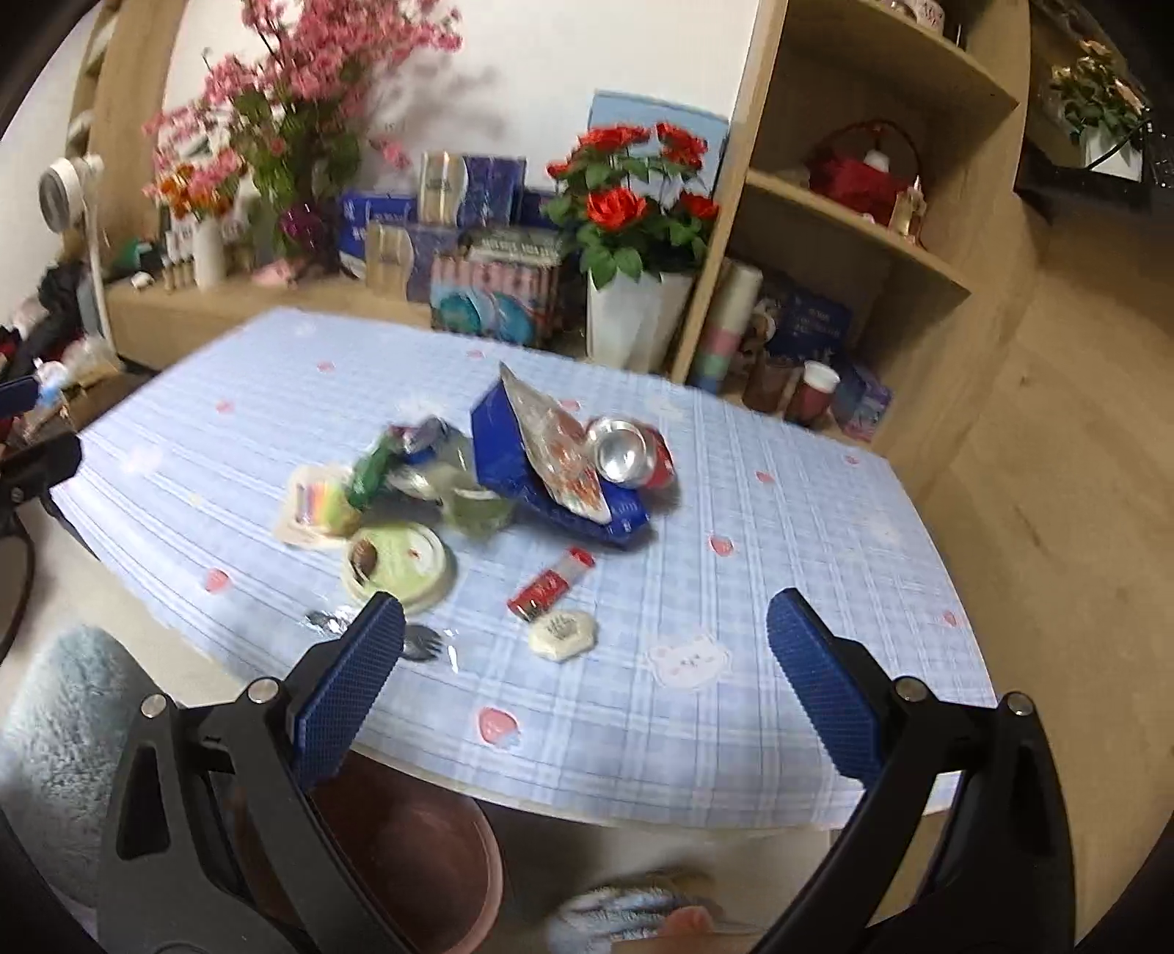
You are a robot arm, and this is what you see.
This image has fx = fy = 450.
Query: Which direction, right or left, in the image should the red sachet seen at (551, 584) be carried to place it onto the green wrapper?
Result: left
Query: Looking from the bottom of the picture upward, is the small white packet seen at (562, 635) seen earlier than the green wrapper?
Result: yes
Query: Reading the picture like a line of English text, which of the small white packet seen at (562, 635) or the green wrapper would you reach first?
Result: the green wrapper
